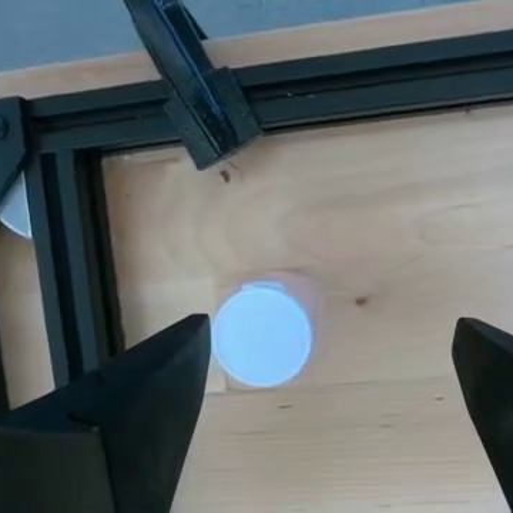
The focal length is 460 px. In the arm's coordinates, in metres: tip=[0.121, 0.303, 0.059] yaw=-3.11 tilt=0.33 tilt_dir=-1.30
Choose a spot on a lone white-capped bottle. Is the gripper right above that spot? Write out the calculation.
Lone white-capped bottle: pixel (264, 335)
Where the gripper would land: (334, 307)
Gap right in the image: about -0.018 m
Gap up in the image: about 0.001 m
Image right, in the arm's axes = (cos(yaw), sin(yaw)) = (cos(-3.11), sin(-3.11)) = (-1.000, -0.032)
Image up, in the arm's axes = (-sin(yaw), cos(yaw)) = (0.032, -1.000)
Move = gap right * image right + gap up * image up = -0.018 * (-1.000, -0.032) + 0.001 * (0.032, -1.000) = (0.018, 0.000) m
New position = tip + move = (0.121, 0.303) + (0.018, 0.000) = (0.139, 0.303) m
Distance to move = sqrt(0.018^2 + 0.000^2) = 0.018 m
Lined up (within 0.02 m)? 0.018 < 0.02, so yes
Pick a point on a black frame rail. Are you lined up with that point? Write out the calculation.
Black frame rail: pixel (60, 271)
Where the gripper would land: (334, 307)
Gap right in the image: about -0.101 m
Gap up in the image: about 0.015 m
Image right, in the arm's axes = (cos(yaw), sin(yaw)) = (cos(-3.11), sin(-3.11)) = (-1.000, -0.032)
Image up, in the arm's axes = (-sin(yaw), cos(yaw)) = (0.032, -1.000)
Move = gap right * image right + gap up * image up = -0.101 * (-1.000, -0.032) + 0.015 * (0.032, -1.000) = (0.101, -0.012) m
New position = tip + move = (0.121, 0.303) + (0.101, -0.012) = (0.222, 0.291) m
Distance to move = sqrt(0.101^2 + (-0.012)^2) = 0.102 m
Lined up (within 0.02 m)? 0.102 >= 0.02, so no
